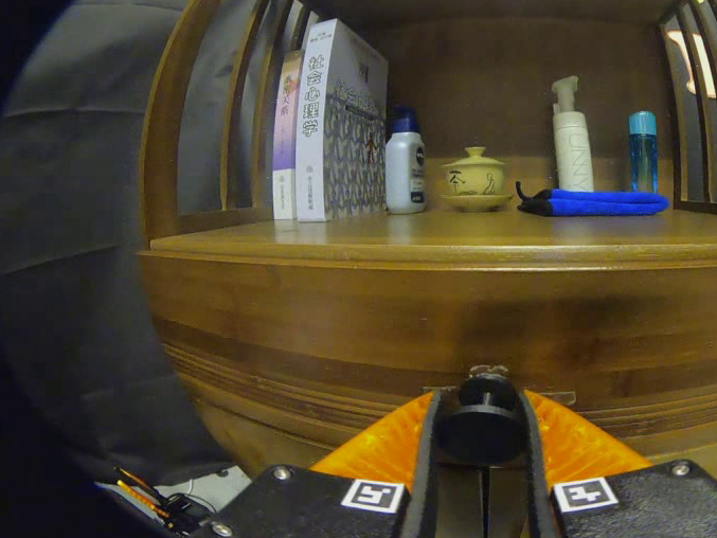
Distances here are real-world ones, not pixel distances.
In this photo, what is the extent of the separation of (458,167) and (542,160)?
0.556 ft

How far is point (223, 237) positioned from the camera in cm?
25.8

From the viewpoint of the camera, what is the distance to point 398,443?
0.11 meters

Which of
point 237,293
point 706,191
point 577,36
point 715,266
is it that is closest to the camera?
point 715,266

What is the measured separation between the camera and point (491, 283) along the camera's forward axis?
0.486 feet

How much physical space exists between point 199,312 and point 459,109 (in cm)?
45.8

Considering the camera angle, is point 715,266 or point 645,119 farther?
point 645,119

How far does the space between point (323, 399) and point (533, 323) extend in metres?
0.14

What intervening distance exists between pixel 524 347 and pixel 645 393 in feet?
0.26

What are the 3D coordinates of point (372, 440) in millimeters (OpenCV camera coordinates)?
(0, 68, 109)

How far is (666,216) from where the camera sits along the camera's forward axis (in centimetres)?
24.2

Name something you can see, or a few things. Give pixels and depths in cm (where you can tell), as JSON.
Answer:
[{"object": "folded blue cloth", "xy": [595, 201], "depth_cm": 26.5}, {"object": "blue bottle", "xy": [643, 154], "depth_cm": 28.6}, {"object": "desk", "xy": [518, 229]}, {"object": "pump bottle", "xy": [572, 138], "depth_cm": 33.0}, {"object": "drawer knob", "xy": [481, 426], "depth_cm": 11.6}, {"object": "small lidded pot", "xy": [474, 177], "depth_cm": 35.4}]

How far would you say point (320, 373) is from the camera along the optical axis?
8.04 inches

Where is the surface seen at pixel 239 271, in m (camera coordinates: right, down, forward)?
(-0.076, 0.003, 0.212)

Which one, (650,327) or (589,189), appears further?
(589,189)

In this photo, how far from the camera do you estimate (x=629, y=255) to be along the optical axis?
4.84 inches

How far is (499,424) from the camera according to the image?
113 millimetres

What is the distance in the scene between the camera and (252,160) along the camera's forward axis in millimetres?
378
